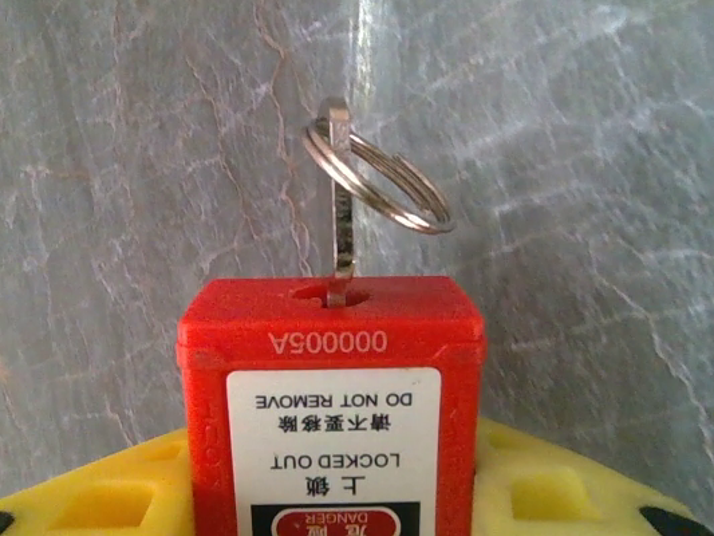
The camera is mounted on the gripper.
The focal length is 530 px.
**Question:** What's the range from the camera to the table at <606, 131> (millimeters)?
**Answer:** Roughly 92 mm

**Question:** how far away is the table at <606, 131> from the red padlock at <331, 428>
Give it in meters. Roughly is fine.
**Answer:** Roughly 0.07 m

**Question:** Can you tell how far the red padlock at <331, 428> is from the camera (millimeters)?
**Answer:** Roughly 67 mm

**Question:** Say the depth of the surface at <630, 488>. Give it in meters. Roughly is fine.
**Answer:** Roughly 0.07 m

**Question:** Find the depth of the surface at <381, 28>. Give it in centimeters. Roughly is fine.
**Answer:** Roughly 11 cm

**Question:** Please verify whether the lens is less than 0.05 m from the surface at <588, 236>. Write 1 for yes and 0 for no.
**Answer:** 0

